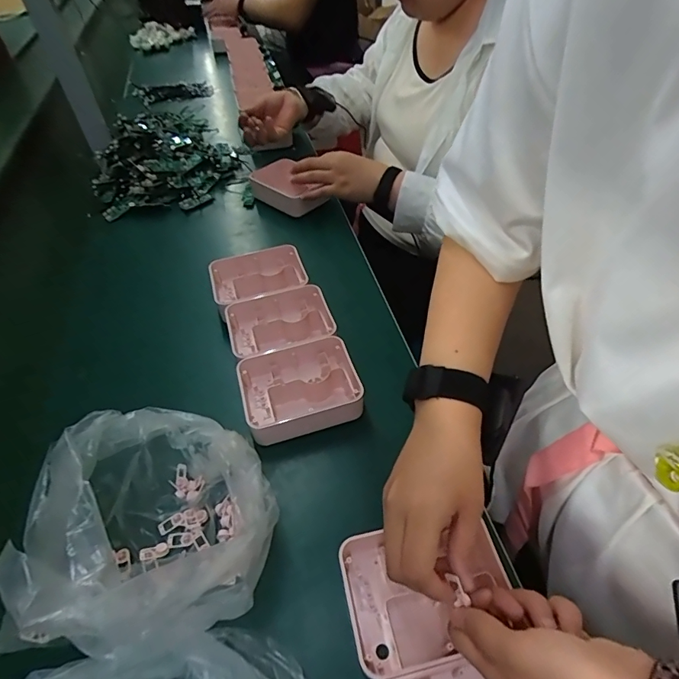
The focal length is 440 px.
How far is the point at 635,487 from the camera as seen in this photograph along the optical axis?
277 mm

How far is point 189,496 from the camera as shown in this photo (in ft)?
1.39

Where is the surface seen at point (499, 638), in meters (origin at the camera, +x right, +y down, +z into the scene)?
(0.089, 0.167, 0.243)

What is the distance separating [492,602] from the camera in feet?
0.90

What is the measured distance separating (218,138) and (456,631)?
3.434 feet

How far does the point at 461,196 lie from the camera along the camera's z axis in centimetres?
31.8

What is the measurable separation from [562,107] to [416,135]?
61.1 cm

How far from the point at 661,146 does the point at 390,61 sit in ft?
2.70

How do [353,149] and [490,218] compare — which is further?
[353,149]

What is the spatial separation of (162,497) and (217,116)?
0.99 m

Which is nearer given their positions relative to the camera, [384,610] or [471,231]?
[471,231]

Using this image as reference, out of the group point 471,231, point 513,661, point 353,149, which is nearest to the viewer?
point 513,661

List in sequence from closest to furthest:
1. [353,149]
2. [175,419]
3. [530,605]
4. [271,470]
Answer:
[530,605]
[175,419]
[271,470]
[353,149]

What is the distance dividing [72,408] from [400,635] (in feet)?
2.41

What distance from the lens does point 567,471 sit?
0.33 m

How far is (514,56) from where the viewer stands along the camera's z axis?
231 mm

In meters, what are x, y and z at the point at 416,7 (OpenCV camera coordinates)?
(0.118, -0.511, 0.670)

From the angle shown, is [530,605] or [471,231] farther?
[471,231]

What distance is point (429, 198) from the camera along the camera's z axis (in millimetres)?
691

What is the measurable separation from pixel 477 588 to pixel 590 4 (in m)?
0.31

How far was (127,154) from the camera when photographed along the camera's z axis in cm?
80.7

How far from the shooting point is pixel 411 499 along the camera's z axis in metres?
0.27

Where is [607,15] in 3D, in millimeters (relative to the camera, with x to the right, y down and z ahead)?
(108, -130, 175)
